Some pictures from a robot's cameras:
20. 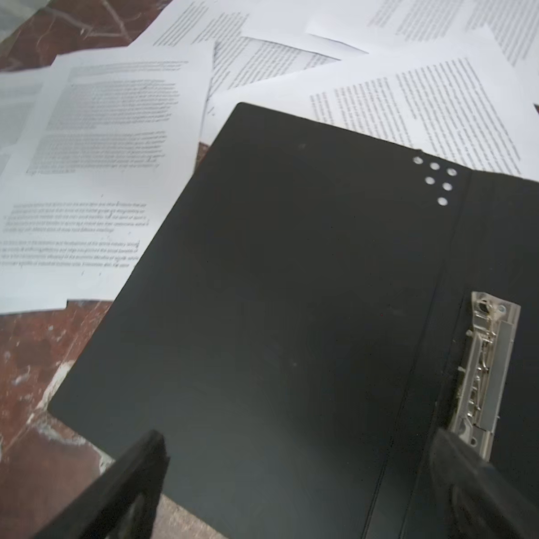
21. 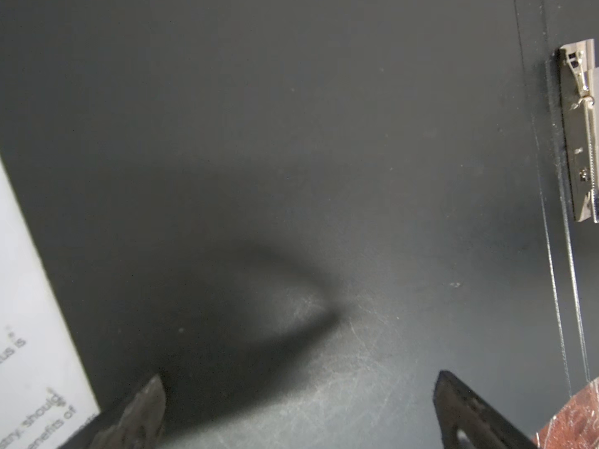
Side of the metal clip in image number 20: right.
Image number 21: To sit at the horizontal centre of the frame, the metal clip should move left.
